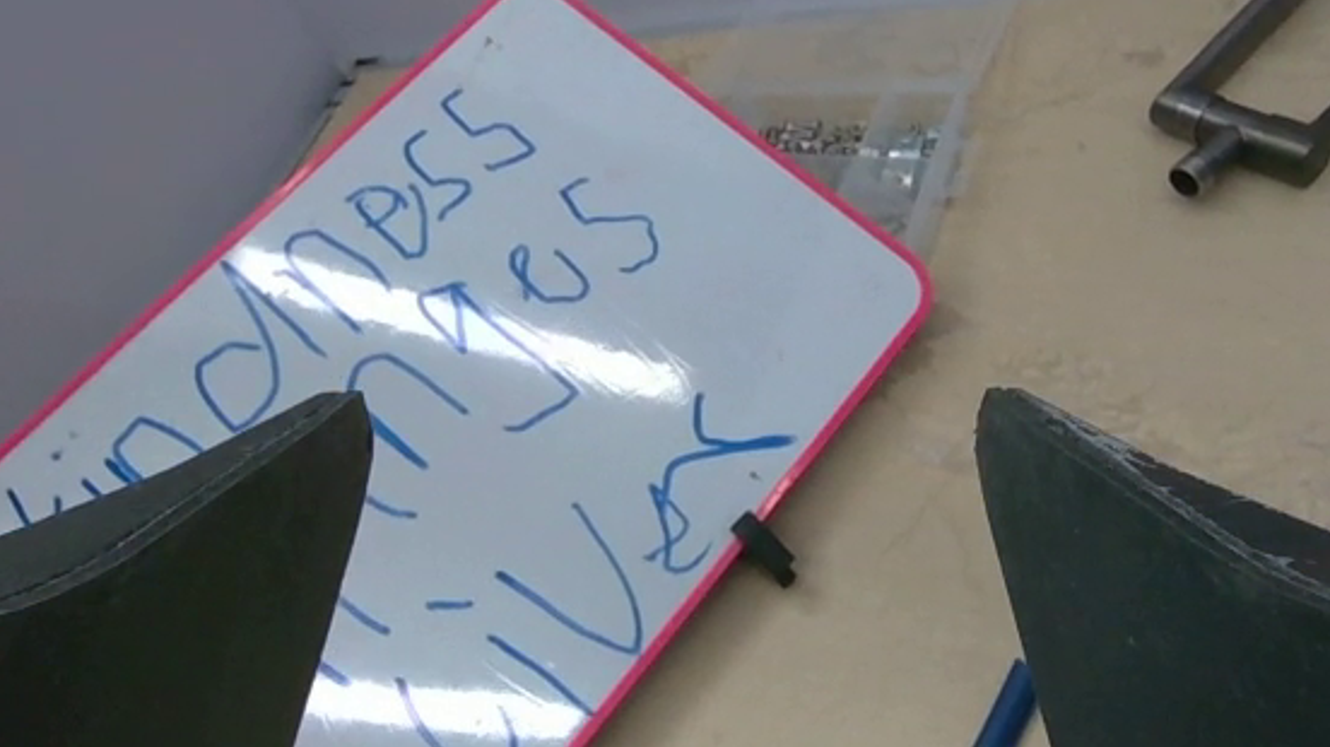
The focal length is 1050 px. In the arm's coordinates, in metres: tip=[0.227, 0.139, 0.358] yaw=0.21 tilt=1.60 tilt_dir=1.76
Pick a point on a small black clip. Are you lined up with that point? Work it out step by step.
Small black clip: at (769, 553)
Going straight down, the gripper lands: below the picture
Error right in the picture ≈ -0.086 m
Error up in the picture ≈ 0.155 m
Picture right, in the arm's axes = (cos(yaw), sin(yaw)) = (cos(0.21), sin(0.21)) = (0.978, 0.208)
Picture up, in the arm's axes = (-sin(yaw), cos(yaw)) = (-0.208, 0.978)
Move = error right × picture right + error up × picture up = -0.086 × (0.978, 0.208) + 0.155 × (-0.208, 0.978) = (-0.116, 0.134) m
New position = tip + move = (0.227, 0.139) + (-0.116, 0.134) = (0.111, 0.273) m
Distance to move = √((-0.116)² + 0.134²) = 0.177 m
Lined up (within 0.02 m)? 0.177 ≥ 0.02, so no
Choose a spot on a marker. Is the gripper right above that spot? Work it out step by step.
Marker: at (1010, 714)
Going straight down, the gripper lands: below the picture
Error right in the picture ≈ 0.002 m
Error up in the picture ≈ 0.077 m
Picture right, in the arm's axes = (cos(yaw), sin(yaw)) = (cos(0.21), sin(0.21)) = (0.978, 0.208)
Picture up, in the arm's axes = (-sin(yaw), cos(yaw)) = (-0.208, 0.978)
Move = error right × picture right + error up × picture up = 0.002 × (0.978, 0.208) + 0.077 × (-0.208, 0.978) = (-0.014, 0.076) m
New position = tip + move = (0.227, 0.139) + (-0.014, 0.076) = (0.213, 0.215) m
Distance to move = √((-0.014)² + 0.076²) = 0.077 m
Lined up (within 0.02 m)? 0.077 ≥ 0.02, so no
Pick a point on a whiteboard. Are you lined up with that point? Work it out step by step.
Whiteboard: at (605, 312)
Going straight down, the gripper lands: below the picture
Error right in the picture ≈ -0.141 m
Error up in the picture ≈ 0.265 m
Picture right, in the arm's axes = (cos(yaw), sin(yaw)) = (cos(0.21), sin(0.21)) = (0.978, 0.208)
Picture up, in the arm's axes = (-sin(yaw), cos(yaw)) = (-0.208, 0.978)
Move = error right × picture right + error up × picture up = -0.141 × (0.978, 0.208) + 0.265 × (-0.208, 0.978) = (-0.193, 0.230) m
New position = tip + move = (0.227, 0.139) + (-0.193, 0.230) = (0.034, 0.369) m
Distance to move = √((-0.193)² + 0.230²) = 0.300 m
Lined up (within 0.02 m)? 0.300 ≥ 0.02, so no
